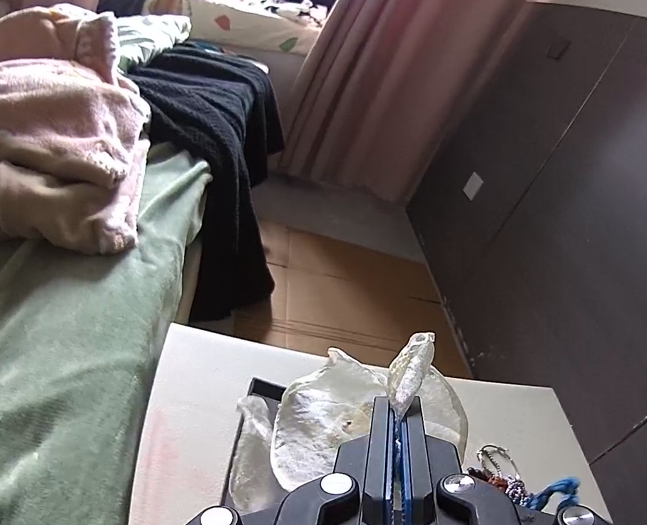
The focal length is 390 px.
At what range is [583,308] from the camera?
71.9cm

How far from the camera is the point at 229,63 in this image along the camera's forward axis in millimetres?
1007

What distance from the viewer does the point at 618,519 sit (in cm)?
44.5

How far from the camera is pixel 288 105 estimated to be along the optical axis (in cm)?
140.7

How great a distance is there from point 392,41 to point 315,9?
36.1 cm

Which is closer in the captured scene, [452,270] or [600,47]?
[600,47]

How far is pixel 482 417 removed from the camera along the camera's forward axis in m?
0.331

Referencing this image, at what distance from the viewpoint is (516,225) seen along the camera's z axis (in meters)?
1.027

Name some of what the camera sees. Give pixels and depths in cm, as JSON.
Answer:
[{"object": "crumpled plastic bag", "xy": [328, 424], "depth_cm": 12.5}]

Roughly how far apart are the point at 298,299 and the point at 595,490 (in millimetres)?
873

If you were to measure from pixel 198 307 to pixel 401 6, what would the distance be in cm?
124.0

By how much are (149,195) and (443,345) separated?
3.102ft

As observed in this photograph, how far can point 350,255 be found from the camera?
1.339m

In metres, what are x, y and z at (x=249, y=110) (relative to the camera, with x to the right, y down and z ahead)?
(-0.194, -0.377, 0.896)

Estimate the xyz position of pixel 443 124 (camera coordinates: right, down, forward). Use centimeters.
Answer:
(48.2, -59.3, 149.8)

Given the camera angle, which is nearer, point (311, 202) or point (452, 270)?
point (452, 270)

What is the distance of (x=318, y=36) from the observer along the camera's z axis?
4.048 ft

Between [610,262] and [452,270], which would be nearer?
[610,262]
